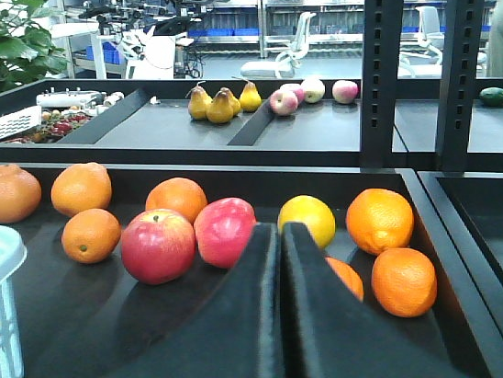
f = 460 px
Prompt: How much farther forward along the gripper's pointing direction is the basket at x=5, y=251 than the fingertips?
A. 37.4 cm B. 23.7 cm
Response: B

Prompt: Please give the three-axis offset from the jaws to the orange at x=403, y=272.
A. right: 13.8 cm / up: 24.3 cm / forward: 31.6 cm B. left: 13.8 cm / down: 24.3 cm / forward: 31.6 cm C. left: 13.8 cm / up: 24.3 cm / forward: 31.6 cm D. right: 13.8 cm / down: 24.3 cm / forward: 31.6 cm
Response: D

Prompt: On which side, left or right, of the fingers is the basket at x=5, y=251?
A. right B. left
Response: B

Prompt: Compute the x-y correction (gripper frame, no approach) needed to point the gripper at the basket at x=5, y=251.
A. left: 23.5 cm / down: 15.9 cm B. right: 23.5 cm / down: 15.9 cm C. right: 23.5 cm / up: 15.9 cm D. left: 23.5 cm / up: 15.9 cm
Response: A

